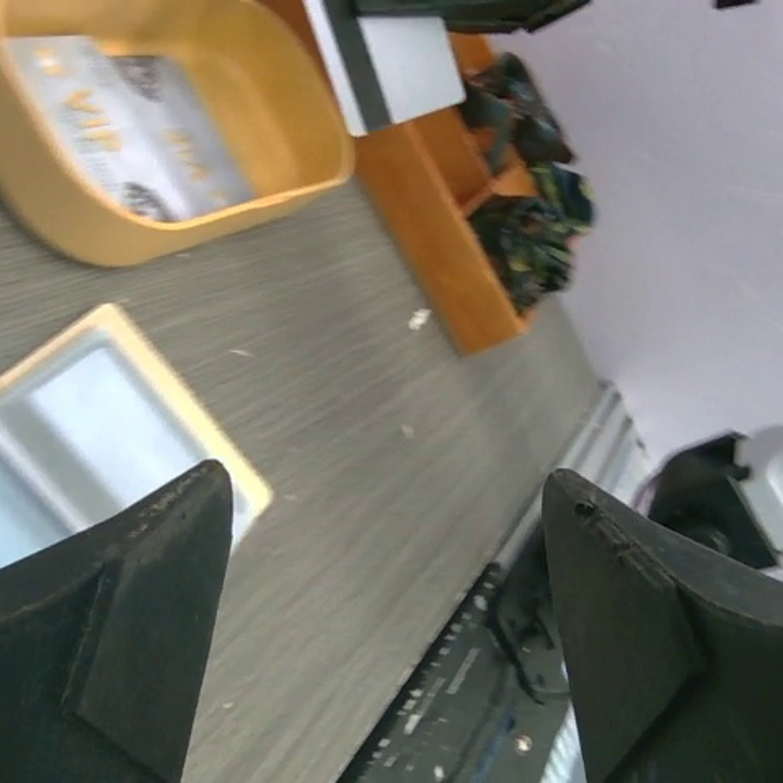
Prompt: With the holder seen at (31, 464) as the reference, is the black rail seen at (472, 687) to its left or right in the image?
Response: Right.

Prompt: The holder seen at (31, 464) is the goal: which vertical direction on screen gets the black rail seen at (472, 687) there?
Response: Up.

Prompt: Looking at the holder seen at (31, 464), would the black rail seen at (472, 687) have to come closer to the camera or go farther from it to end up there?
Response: Closer.

